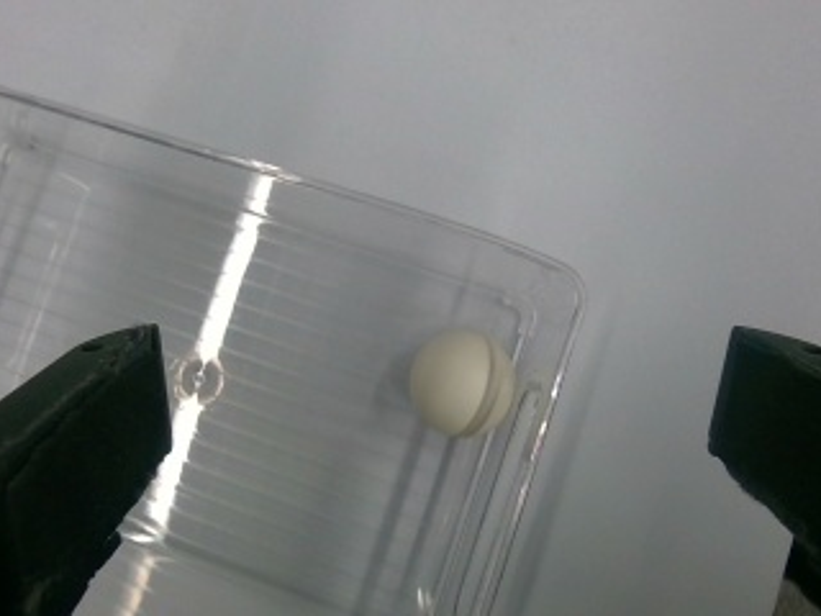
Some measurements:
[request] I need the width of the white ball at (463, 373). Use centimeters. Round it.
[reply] approximately 4 cm
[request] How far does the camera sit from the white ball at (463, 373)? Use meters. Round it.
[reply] approximately 0.20 m
